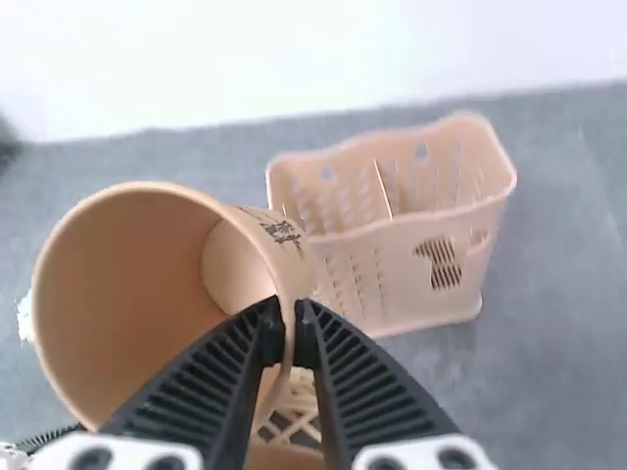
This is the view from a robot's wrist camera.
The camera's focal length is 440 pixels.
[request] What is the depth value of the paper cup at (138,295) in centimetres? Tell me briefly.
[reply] About 17.0 cm.
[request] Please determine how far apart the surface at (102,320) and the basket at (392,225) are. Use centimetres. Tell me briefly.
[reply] About 15.9 cm, straight-line.
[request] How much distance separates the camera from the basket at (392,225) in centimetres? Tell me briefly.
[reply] About 25.6 cm from the camera.
